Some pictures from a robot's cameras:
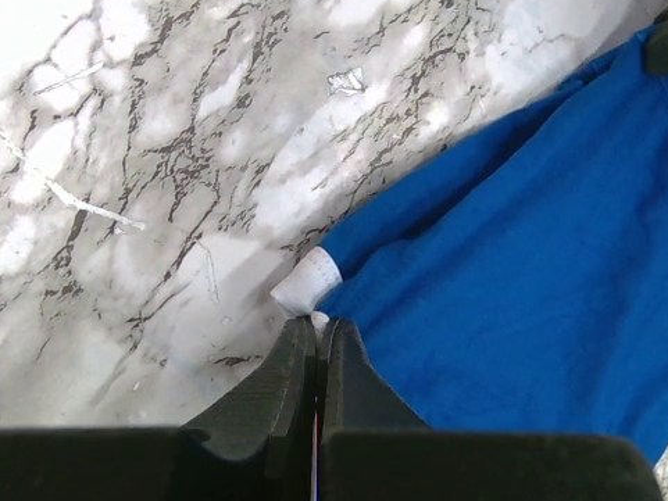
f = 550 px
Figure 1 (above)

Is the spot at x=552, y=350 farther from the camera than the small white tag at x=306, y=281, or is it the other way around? the spot at x=552, y=350
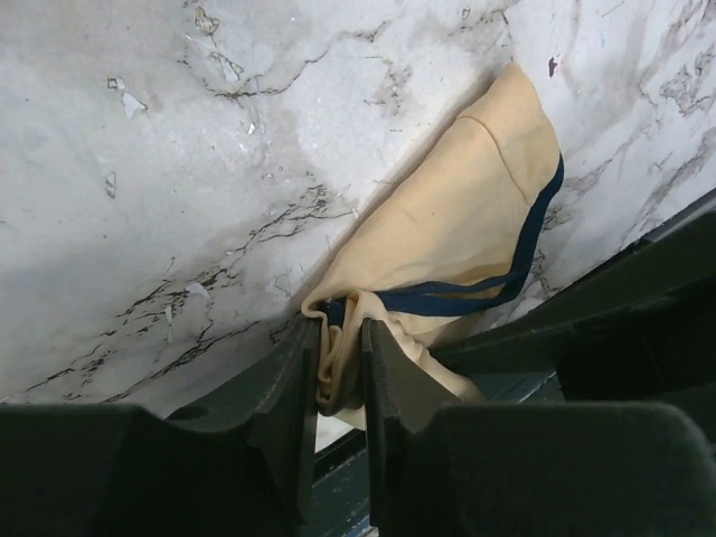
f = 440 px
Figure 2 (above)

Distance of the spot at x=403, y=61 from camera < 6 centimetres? no
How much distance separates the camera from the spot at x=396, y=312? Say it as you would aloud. seventeen centimetres
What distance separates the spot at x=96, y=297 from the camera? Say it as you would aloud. eleven centimetres
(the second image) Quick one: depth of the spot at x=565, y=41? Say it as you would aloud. eighteen centimetres
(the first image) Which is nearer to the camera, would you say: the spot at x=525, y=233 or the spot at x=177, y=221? the spot at x=177, y=221
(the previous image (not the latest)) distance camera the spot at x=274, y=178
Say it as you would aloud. sixteen centimetres
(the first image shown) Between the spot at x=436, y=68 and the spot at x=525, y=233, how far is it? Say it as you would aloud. six centimetres
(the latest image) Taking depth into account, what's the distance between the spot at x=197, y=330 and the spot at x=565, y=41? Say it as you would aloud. eighteen centimetres
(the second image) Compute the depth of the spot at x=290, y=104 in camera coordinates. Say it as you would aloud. twelve centimetres
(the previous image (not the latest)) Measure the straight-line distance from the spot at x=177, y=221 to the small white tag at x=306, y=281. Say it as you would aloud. four centimetres
